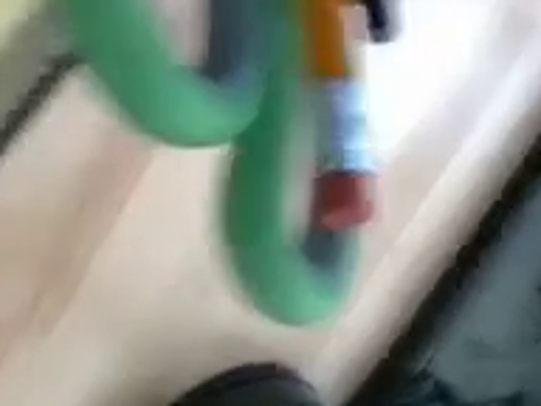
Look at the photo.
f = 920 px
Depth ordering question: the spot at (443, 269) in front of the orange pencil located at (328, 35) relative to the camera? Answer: No
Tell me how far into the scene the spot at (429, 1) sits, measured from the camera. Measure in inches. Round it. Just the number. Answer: 14
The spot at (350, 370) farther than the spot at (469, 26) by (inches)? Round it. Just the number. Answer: 4
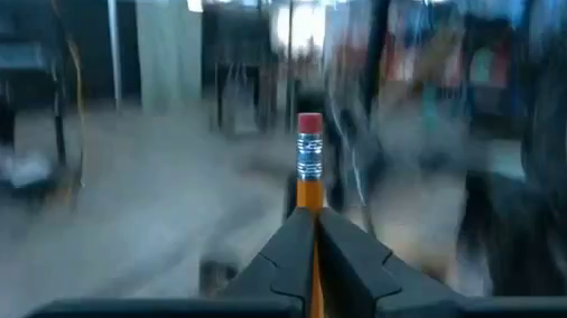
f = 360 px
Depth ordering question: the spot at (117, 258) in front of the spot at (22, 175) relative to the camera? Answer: Yes
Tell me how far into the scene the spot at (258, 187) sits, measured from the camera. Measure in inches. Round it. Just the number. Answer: 112
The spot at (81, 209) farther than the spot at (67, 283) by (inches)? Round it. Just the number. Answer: 26
